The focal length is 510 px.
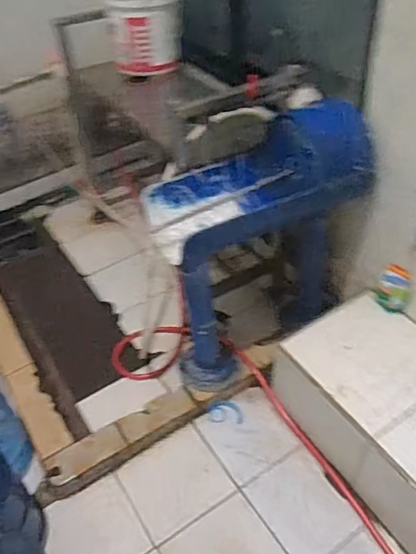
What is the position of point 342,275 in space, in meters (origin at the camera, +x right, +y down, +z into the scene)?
(0.485, -0.005, 1.833)

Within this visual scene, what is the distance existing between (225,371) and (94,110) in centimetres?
139.9

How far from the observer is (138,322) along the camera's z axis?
2.05 meters

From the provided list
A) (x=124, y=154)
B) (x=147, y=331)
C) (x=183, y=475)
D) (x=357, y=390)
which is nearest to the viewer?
(x=357, y=390)

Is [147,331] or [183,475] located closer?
[183,475]

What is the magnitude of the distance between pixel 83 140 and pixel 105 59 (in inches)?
16.66

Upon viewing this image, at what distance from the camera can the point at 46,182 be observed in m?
2.65

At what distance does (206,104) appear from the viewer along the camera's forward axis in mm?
1461

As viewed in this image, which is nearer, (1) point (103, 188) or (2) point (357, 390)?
(2) point (357, 390)

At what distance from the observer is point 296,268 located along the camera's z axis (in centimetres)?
196.9

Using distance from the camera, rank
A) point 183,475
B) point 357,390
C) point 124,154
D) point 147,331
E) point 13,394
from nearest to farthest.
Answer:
point 357,390 < point 183,475 < point 13,394 < point 147,331 < point 124,154

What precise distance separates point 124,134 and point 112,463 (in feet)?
5.00

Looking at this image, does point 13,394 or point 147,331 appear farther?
point 147,331

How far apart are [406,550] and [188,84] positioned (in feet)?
5.65

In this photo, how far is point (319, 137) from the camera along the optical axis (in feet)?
4.69

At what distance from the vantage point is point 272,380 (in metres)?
1.68

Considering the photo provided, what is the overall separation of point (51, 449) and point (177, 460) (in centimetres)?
40.9

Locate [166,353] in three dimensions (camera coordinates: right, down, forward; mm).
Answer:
(-154, 284, 1876)

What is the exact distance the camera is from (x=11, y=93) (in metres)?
2.41

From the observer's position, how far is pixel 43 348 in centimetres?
192.8

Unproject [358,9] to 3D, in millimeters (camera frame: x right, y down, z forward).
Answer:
(390, -693, 1336)

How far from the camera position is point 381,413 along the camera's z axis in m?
1.38

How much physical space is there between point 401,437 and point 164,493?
0.71 metres
